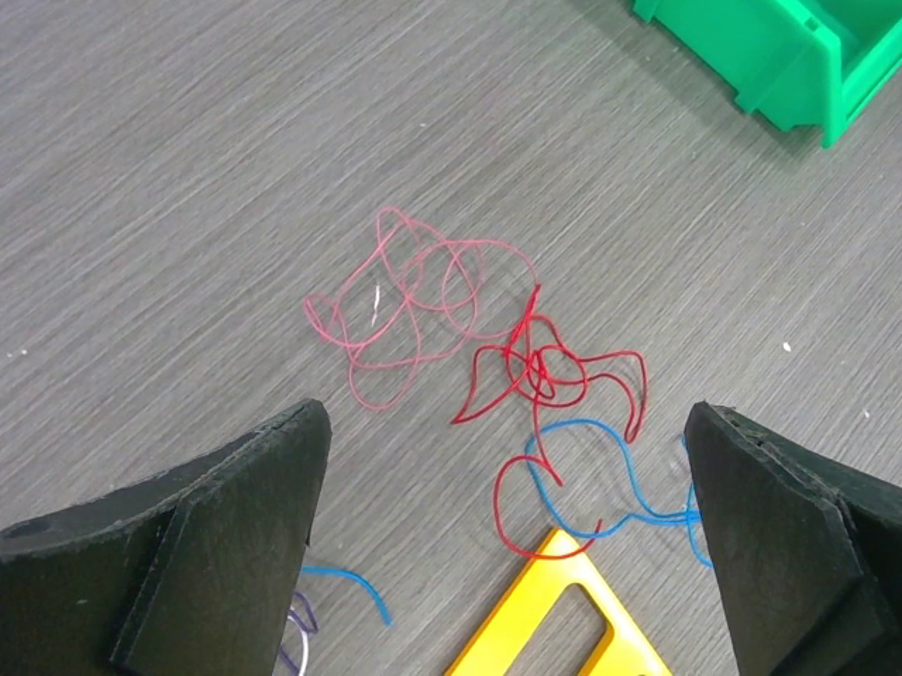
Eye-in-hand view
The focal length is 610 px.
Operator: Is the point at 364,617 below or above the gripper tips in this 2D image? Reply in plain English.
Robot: The point at 364,617 appears below the gripper tips in the 2D image.
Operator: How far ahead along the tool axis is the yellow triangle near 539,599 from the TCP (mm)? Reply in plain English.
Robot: The forward distance from the fingertips along the tool axis to the yellow triangle near 539,599 is 12mm.
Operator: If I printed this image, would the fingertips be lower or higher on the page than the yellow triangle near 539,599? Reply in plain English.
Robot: In the image, the fingertips appear higher than the yellow triangle near 539,599.
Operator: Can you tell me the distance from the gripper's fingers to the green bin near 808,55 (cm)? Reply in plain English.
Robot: The separation between the fingertips and the green bin near 808,55 measures 30.1cm.
